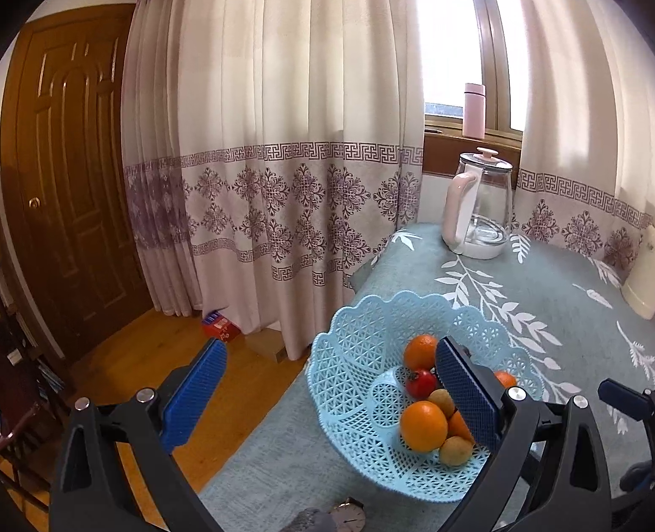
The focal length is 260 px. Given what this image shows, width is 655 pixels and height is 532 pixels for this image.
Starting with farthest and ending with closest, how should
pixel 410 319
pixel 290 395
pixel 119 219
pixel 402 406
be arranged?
pixel 119 219 → pixel 410 319 → pixel 290 395 → pixel 402 406

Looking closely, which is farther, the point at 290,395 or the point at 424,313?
the point at 424,313

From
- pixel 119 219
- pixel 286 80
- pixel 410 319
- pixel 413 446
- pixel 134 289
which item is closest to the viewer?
pixel 413 446

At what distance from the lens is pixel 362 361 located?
241 millimetres

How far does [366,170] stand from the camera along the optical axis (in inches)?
26.01

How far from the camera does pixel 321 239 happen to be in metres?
0.80

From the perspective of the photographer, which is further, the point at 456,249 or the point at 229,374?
the point at 229,374

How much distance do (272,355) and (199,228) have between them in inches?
25.88

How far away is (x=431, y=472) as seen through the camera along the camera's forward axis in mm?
139

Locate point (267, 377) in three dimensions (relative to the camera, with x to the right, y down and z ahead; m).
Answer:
(-0.265, 0.492, 1.059)

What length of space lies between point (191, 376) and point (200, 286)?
1241 millimetres

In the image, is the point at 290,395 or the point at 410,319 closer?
the point at 290,395

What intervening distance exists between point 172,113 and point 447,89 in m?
1.17

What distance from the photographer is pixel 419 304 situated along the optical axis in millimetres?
274

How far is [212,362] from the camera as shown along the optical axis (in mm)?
95

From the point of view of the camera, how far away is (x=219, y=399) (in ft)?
3.09

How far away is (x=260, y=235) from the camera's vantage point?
3.275 ft

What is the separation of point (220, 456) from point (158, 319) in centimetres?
99.8

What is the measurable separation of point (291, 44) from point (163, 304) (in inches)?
57.75

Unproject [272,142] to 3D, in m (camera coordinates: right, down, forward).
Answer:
(-0.160, -0.359, 0.689)

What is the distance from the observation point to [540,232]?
53.3 centimetres

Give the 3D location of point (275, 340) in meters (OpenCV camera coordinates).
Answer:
(-0.238, 0.345, 1.152)

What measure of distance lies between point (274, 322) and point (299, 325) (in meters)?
0.23
